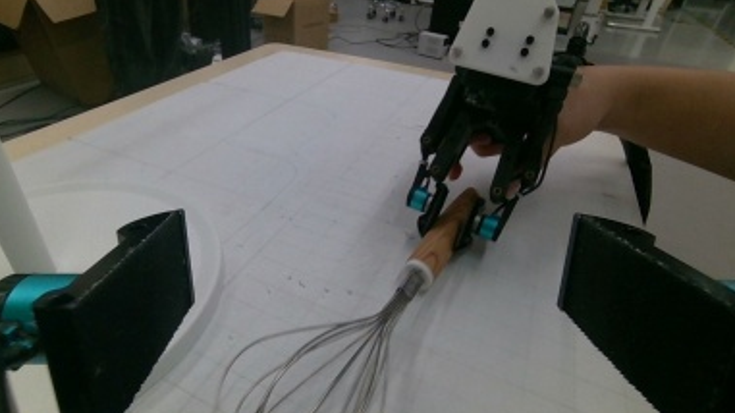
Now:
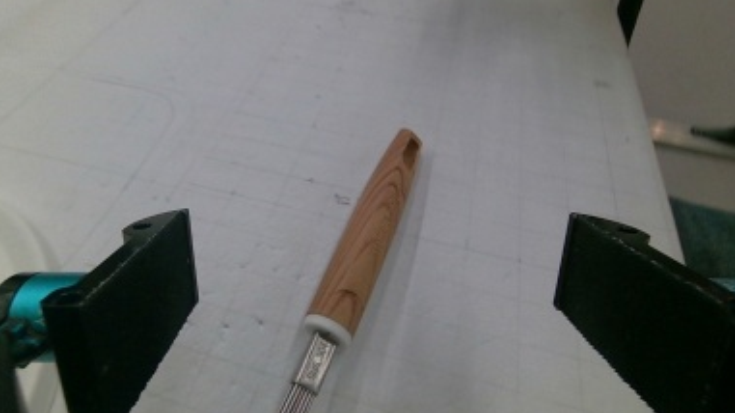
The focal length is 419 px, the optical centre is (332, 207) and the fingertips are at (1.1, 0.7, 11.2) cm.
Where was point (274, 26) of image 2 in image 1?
[367, 133]
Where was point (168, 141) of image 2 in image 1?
[292, 188]
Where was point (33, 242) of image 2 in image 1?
[209, 226]
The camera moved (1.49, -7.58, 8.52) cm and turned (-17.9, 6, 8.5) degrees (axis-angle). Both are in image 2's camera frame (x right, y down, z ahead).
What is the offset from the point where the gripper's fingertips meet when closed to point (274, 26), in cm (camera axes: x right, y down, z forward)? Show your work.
Same point in image 1: (367, 133)
Lens distortion: small
Without the rotation = (367, 133) rotated by (17.9, -6, -8.5) degrees = (301, -16)
Parallax in y = -16 - 26 = -42 px
Pixels from centre = -16 - 207 = -223 px
Depth = (focal length × move down - pixels from centre × move ahead) / parallax = (419 × (-7.58) - (-223) × 8.52) / (-42) = (-3176.02 - (-1899.96)) / (-42) = -1276.06 / (-42) = 30.4 cm
Right of the camera = (x - centre x) × depth / focal length = (274 - 332) × 30.4 / 419 = -4.2 cm
Down from the camera = (y - centre y) × depth / focal length = (26 - 207) × 30.4 / 419 = -13.1 cm
Offset = (right, down, depth) - fingertips = (-4.2, -13.1, 30.4) - (1.1, 0.7, 11.2) = (-5.3, -13.8, 19.2) cm
Would closing now pinch that exact spot? no
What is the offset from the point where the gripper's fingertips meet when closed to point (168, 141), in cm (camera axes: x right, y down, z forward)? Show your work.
Same point in image 1: (292, 188)
Lens distortion: small
Without the rotation = (292, 188) rotated by (17.9, -6, -8.5) degrees = (230, 60)
Parallax in y = 60 - 141 = -81 px
Pixels from centre = 60 - 207 = -147 px
Depth = (focal length × move down - pixels from centre × move ahead) / parallax = (419 × (-7.58) - (-147) × 8.52) / (-81) = (-3176.02 - (-1252.44)) / (-81) = -1923.58 / (-81) = 23.7 cm
Right of the camera = (x - centre x) × depth / focal length = (168 - 332) × 23.7 / 419 = -9.3 cm
Down from the camera = (y - centre y) × depth / focal length = (141 - 207) × 23.7 / 419 = -3.7 cm
Offset = (right, down, depth) - fingertips = (-9.3, -3.7, 23.7) - (1.1, 0.7, 11.2) = (-10.4, -4.4, 12.5) cm
Would closing now pinch that exact spot? no
